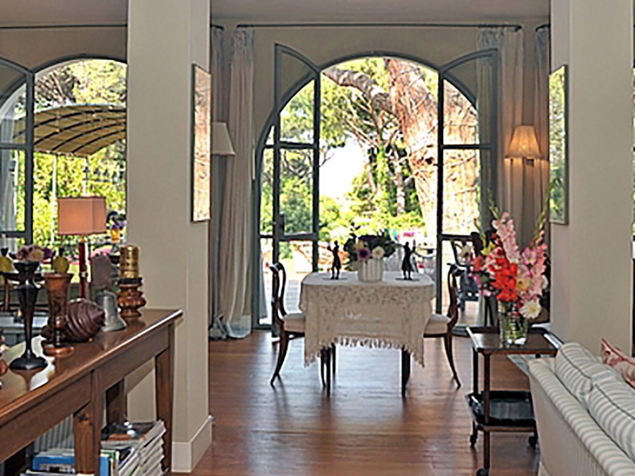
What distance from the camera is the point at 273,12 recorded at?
834 centimetres

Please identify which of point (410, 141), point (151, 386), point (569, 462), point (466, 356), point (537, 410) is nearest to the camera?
point (569, 462)

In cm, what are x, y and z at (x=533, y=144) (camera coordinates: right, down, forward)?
(207, -90, 830)

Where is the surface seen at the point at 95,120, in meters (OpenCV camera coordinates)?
(-3.09, -1.64, 12.38)

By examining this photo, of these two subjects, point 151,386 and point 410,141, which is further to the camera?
point 410,141

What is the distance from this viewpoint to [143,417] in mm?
4642

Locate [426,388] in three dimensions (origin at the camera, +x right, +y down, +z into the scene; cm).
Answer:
(81, 111, 641)

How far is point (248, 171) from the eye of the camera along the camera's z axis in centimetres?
872

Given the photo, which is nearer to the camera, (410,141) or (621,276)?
(621,276)

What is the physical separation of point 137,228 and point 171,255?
23 centimetres

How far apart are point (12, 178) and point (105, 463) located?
6804 mm

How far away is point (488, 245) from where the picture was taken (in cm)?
481

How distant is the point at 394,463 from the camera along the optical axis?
461 centimetres

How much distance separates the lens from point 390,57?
860cm

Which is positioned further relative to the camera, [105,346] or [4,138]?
[4,138]

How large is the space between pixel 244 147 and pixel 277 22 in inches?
51.2

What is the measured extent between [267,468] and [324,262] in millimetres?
6968

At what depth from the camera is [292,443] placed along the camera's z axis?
4982 millimetres

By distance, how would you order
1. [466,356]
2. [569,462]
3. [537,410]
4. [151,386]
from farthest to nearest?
[466,356], [151,386], [537,410], [569,462]

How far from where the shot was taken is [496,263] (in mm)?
4396

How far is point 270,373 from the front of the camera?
6935mm

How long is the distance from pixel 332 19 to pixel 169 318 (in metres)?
5.32

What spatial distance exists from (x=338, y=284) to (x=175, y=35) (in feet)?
7.83
